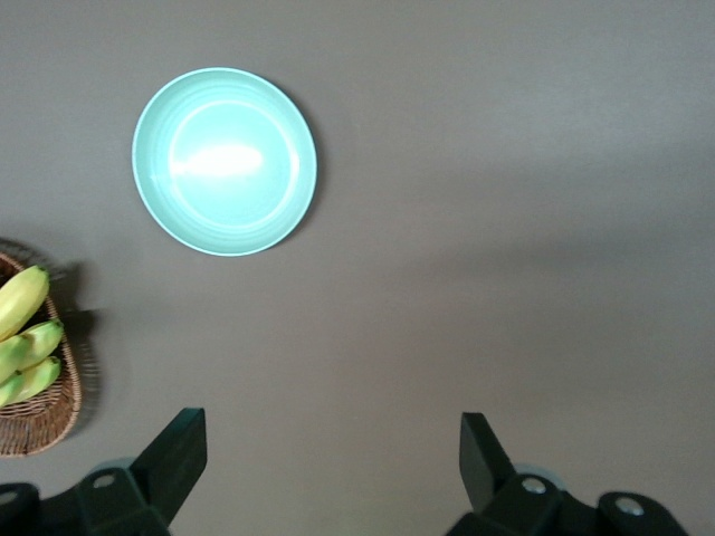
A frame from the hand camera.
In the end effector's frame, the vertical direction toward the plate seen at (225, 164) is up.
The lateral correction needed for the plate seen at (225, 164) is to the left.
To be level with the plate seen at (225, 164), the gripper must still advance 337 millimetres.
